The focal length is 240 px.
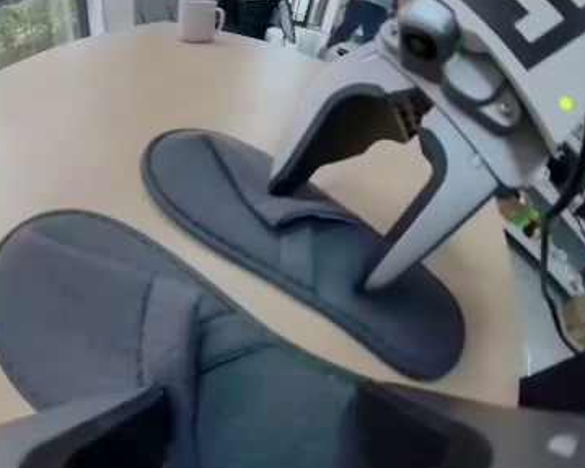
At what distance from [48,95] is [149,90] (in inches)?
5.62

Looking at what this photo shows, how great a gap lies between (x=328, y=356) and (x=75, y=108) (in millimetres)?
335

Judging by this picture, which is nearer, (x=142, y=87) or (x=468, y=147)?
(x=468, y=147)

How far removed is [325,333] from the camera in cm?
12.4

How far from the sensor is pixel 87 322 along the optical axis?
7.3 centimetres

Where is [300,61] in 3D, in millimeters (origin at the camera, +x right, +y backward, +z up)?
(28, -492, 376)

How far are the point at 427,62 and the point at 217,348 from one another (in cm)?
16.4

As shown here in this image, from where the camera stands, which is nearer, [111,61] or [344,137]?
[344,137]

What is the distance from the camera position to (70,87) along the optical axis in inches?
8.93

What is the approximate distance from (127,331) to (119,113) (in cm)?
23.6

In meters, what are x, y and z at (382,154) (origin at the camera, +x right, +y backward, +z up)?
(0.105, -0.284, 0.094)

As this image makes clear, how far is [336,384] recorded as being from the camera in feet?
0.310

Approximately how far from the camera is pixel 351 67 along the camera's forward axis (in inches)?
5.20

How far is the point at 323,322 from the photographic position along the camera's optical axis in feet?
0.420

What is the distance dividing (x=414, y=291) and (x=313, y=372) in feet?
0.315

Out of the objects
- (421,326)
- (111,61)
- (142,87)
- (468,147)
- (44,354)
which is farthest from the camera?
(111,61)

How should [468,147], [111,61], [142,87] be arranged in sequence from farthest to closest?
[111,61] > [142,87] > [468,147]

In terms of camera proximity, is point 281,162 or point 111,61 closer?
point 281,162

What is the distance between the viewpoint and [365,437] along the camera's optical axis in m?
0.074

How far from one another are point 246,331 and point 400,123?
149 mm

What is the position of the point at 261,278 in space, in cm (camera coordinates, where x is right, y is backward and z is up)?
(-1.7, -13.3, -2.4)

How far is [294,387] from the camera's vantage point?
0.089 m

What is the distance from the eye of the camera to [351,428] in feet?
0.269
